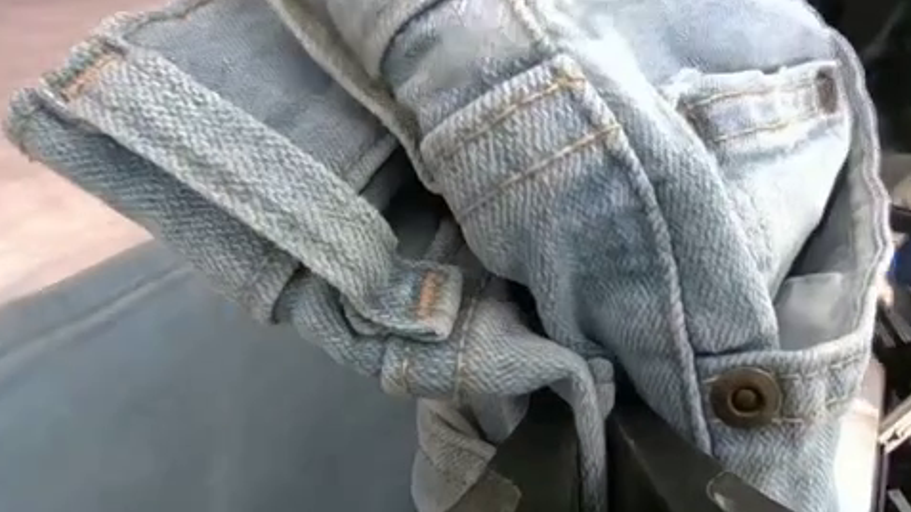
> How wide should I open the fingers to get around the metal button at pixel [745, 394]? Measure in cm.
1.1 centimetres.
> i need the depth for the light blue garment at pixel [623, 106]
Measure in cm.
8.9 centimetres.
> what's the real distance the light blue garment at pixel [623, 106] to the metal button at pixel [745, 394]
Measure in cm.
4.8 centimetres.
